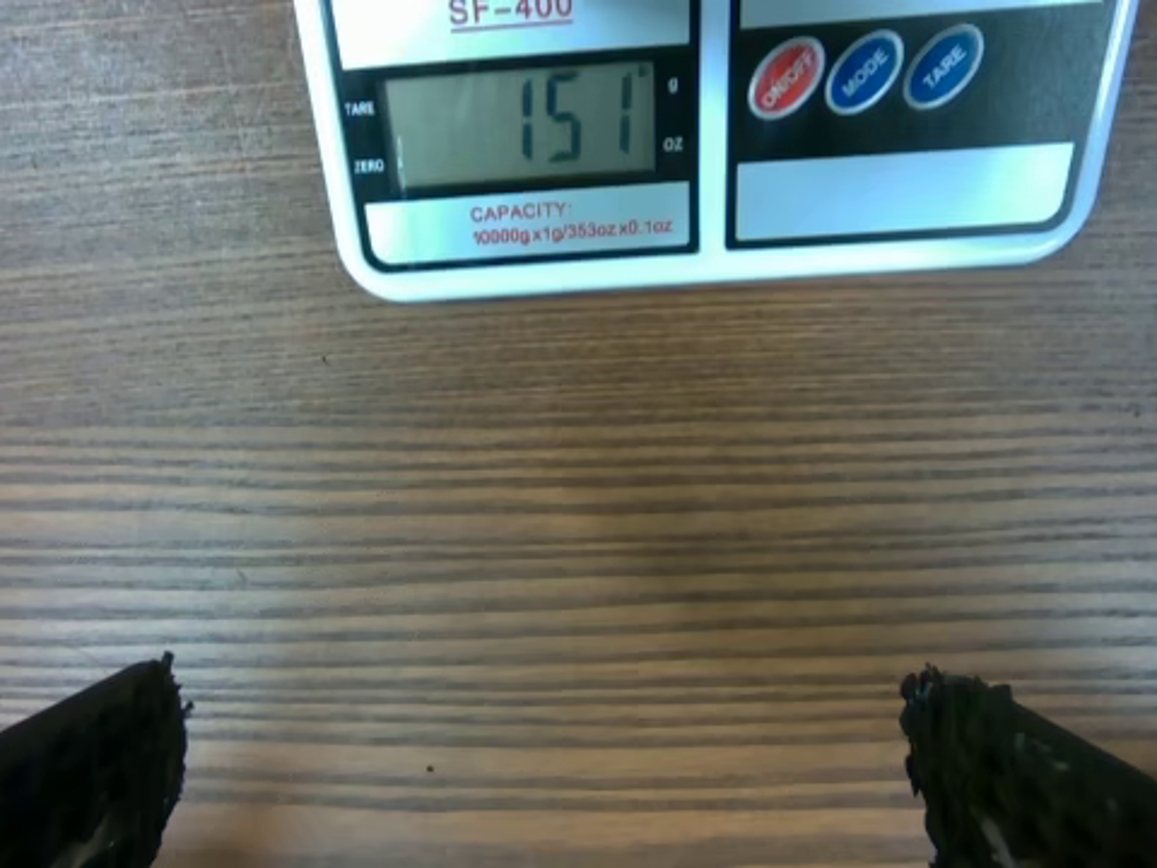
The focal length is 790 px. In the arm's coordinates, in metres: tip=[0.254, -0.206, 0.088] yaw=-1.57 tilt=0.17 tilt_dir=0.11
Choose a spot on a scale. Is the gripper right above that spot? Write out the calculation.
Scale: at (579, 145)
Where the gripper would land: (568, 459)
Offset right in the image ≈ 0.001 m
Offset up in the image ≈ 0.070 m
Image right, in the arm's axes = (cos(yaw), sin(yaw)) = (cos(-1.57), sin(-1.57)) = (0.001, -1.000)
Image up, in the arm's axes = (-sin(yaw), cos(yaw)) = (1.000, 0.001)
Move = offset right × image right + offset up × image up = 0.001 × (0.001, -1.000) + 0.070 × (1.000, 0.001) = (0.070, -0.001) m
Goal = tip + move = (0.254, -0.206) + (0.070, -0.001) = (0.324, -0.207) m
Length of the move = √(0.070² + (-0.001)²) = 0.070 m
Lined up (within 0.02 m)? 0.070 ≥ 0.02, so no
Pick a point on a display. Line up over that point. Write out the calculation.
Display: at (490, 128)
Where the gripper would land: (568, 459)
Offset right in the image ≈ -0.016 m
Offset up in the image ≈ 0.073 m
Image right, in the arm's axes = (cos(yaw), sin(yaw)) = (cos(-1.57), sin(-1.57)) = (0.001, -1.000)
Image up, in the arm's axes = (-sin(yaw), cos(yaw)) = (1.000, 0.001)
Move = offset right × image right + offset up × image up = -0.016 × (0.001, -1.000) + 0.073 × (1.000, 0.001) = (0.073, 0.016) m
Goal = tip + move = (0.254, -0.206) + (0.073, 0.016) = (0.327, -0.190) m
Length of the move = √(0.073² + 0.016²) = 0.075 m
Already lined up (within 0.02 m)? 0.075 ≥ 0.02, so no
